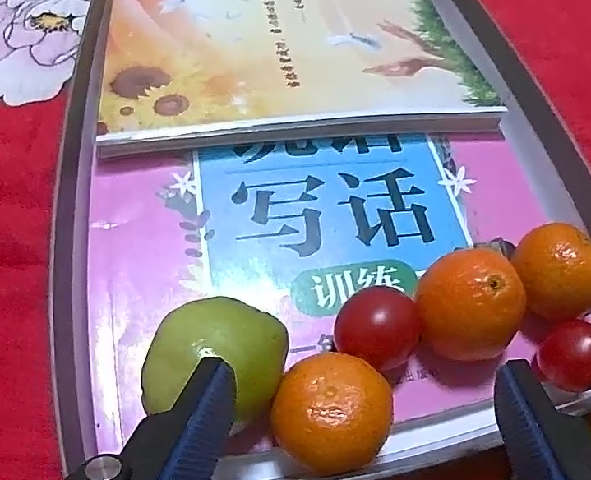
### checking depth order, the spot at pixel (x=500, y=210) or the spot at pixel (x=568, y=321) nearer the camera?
spot at pixel (x=568, y=321)

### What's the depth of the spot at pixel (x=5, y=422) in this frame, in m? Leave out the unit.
0.156

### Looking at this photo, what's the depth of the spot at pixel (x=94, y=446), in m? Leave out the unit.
0.151

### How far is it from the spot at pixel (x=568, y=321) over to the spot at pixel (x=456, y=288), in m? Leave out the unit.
0.056

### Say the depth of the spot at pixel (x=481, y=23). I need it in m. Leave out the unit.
0.277

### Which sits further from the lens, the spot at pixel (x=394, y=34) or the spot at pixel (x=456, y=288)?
spot at pixel (x=394, y=34)

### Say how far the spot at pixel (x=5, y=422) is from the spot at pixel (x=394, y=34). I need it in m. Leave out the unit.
0.279

